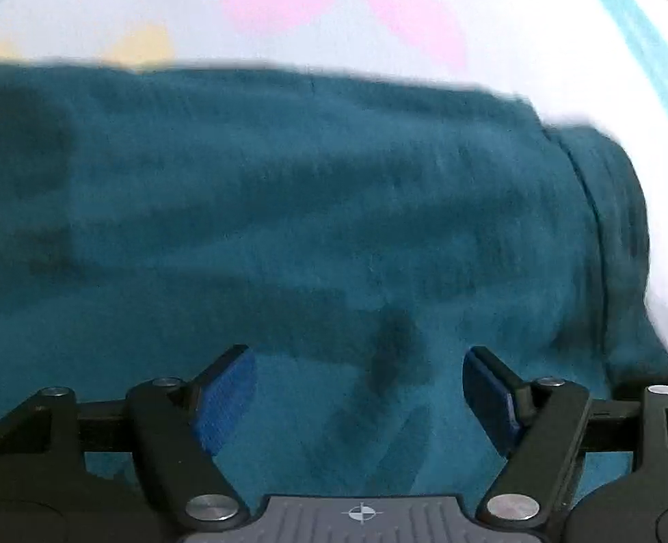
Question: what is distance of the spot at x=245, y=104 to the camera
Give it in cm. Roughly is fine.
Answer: 19

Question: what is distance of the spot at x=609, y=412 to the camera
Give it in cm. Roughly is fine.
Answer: 9

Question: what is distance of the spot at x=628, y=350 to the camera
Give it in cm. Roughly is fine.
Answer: 20

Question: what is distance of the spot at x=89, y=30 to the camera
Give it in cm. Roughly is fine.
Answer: 21

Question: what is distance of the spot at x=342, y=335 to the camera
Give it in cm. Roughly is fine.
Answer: 16

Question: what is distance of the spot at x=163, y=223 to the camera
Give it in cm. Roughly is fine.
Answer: 16

